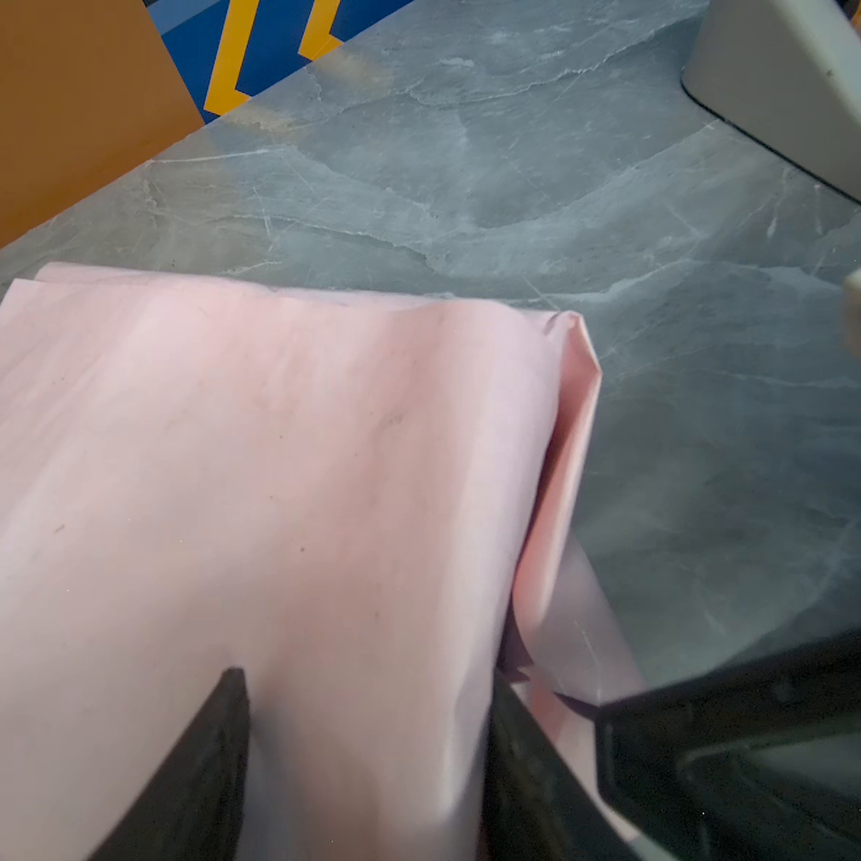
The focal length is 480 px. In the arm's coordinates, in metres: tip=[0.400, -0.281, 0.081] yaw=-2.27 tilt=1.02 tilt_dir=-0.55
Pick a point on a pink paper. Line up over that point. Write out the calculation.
Pink paper: at (211, 473)
Spot straight below the gripper: (412, 712)
Error right in the picture ≈ -0.036 m
Error up in the picture ≈ 0.046 m
Picture right, in the arm's axes = (cos(yaw), sin(yaw)) = (cos(-2.27), sin(-2.27)) = (-0.644, -0.765)
Picture up, in the arm's axes = (-sin(yaw), cos(yaw)) = (0.765, -0.644)
Move = error right × picture right + error up × picture up = -0.036 × (-0.644, -0.765) + 0.046 × (0.765, -0.644) = (0.058, -0.002) m
Goal = tip + move = (0.400, -0.281) + (0.058, -0.002) = (0.458, -0.283) m
Length of the move = √(0.058² + (-0.002)²) = 0.058 m
Lined up already (within 0.02 m)? 0.058 ≥ 0.02, so no
